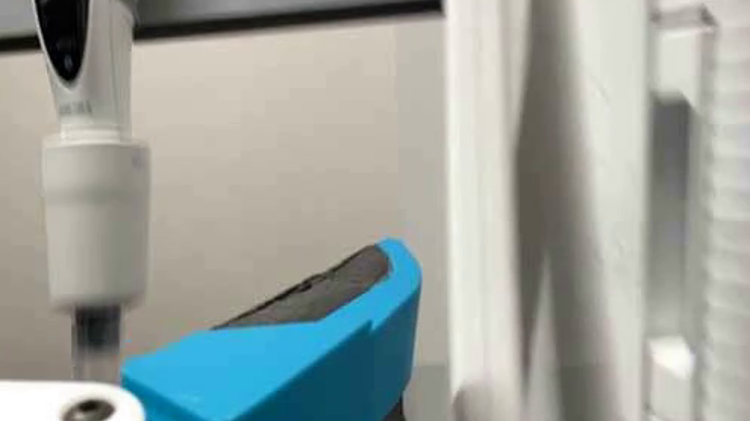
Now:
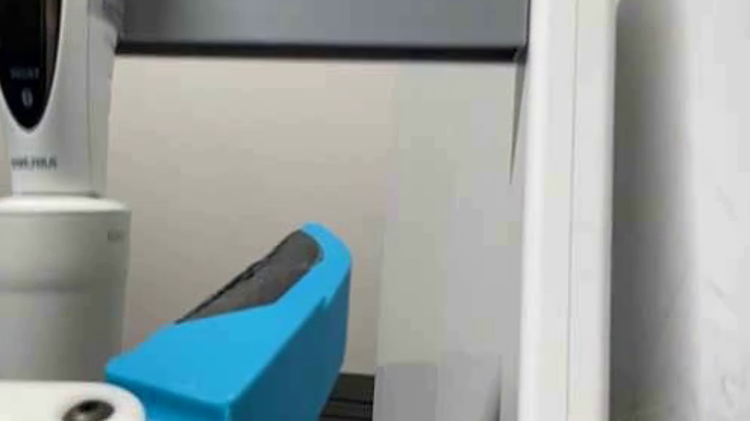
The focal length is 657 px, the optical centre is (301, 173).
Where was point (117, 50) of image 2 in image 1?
[135, 30]
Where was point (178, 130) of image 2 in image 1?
[210, 155]
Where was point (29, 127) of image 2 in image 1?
[70, 82]
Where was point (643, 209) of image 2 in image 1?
[558, 121]
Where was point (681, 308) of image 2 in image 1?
[586, 189]
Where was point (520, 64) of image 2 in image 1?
[444, 12]
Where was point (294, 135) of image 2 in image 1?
[317, 150]
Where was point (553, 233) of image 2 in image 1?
[469, 130]
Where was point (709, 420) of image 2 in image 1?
[610, 268]
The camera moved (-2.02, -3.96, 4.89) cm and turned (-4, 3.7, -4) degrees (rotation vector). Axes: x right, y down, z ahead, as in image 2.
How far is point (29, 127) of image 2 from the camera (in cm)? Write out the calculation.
In image 1: (70, 82)
Lens distortion: small
Without the rotation = (70, 82) rotated by (4, -3.7, 4) degrees = (27, 14)
Parallax in y = 14 - 127 = -113 px
Pixels from centre = 14 - 173 = -159 px
Depth = (focal length · move down - pixels from centre · move ahead) / parallax = (657 · (-3.96) - (-159) · 4.89) / (-113) = (-2601.72 - (-777.51)) / (-113) = -1824.21 / (-113) = 16.1 cm
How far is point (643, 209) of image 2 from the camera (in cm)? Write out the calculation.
In image 1: (558, 121)
Lens distortion: small
Without the rotation = (558, 121) rotated by (4, -3.7, 4) degrees = (516, 93)
Parallax in x = 516 - 643 = -127 px
Pixels from centre = 516 - 301 = 215 px
Depth = (focal length · move right - pixels from centre · move ahead) / parallax = (657 · (-2.02) - 215 · 4.89) / (-127) = (-1327.14 - 1051.35) / (-127) = -2378.49 / (-127) = 18.7 cm
